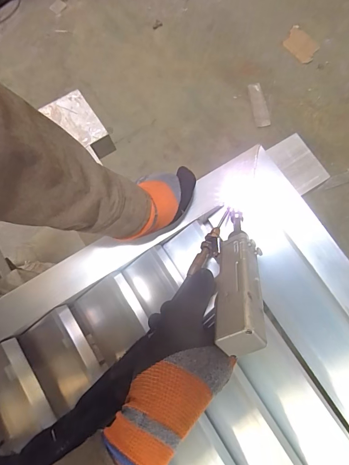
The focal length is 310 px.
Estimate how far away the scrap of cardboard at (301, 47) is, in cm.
149.7
